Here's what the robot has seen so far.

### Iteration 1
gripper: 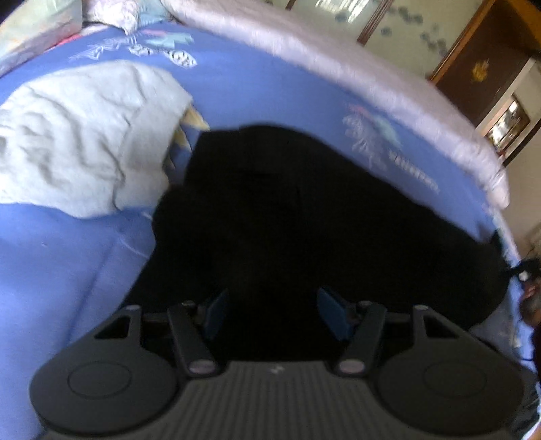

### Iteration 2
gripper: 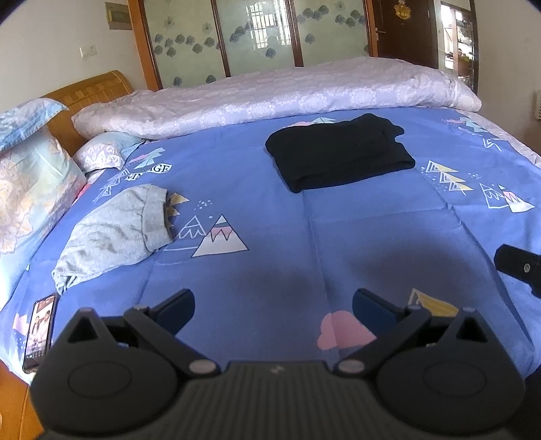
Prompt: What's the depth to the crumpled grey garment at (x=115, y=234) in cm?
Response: 38.2

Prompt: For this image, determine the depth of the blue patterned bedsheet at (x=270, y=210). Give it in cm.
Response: 42.6

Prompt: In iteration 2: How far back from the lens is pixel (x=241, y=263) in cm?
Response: 34.6

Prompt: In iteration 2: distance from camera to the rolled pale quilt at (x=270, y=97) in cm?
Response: 85.4

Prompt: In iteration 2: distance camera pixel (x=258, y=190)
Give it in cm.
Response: 48.5

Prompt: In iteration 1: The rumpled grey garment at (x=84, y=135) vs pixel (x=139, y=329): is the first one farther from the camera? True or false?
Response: true

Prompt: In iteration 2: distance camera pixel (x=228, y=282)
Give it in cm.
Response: 32.2

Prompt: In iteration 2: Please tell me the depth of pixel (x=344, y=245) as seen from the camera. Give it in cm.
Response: 33.7

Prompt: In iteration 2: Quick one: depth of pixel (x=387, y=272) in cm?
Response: 28.7

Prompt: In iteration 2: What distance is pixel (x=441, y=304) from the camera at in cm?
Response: 23.4

